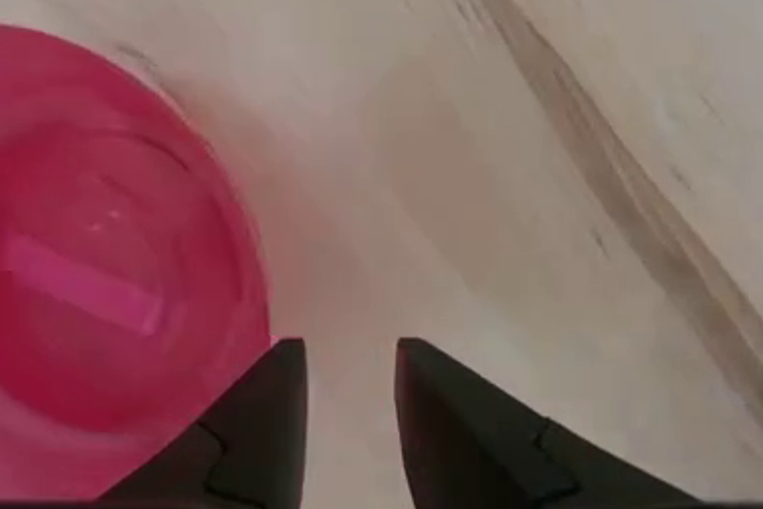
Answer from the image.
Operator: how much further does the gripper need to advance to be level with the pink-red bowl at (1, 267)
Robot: About 6.9 centimeters, forward only.
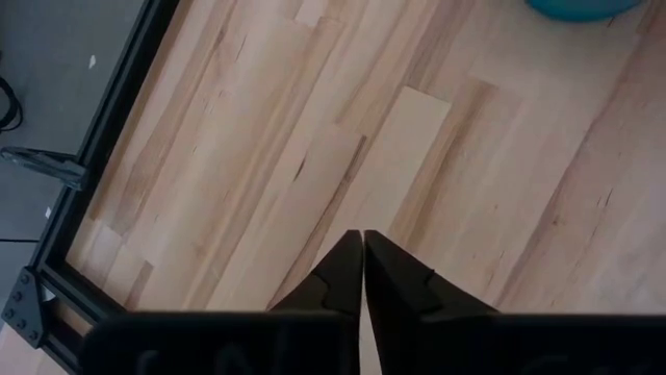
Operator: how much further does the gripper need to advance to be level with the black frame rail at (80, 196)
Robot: About 23.0 centimeters, forward only.
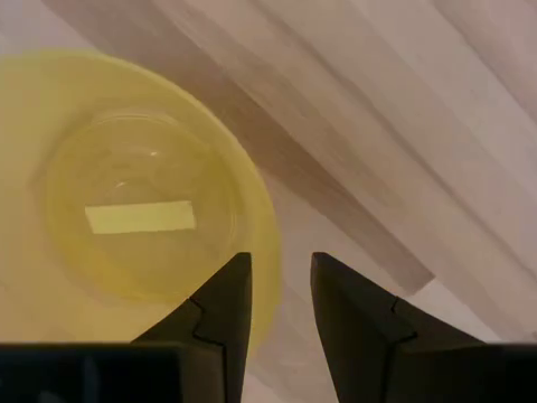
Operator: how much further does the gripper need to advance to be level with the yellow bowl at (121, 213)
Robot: About 4.5 centimeters, forward only.
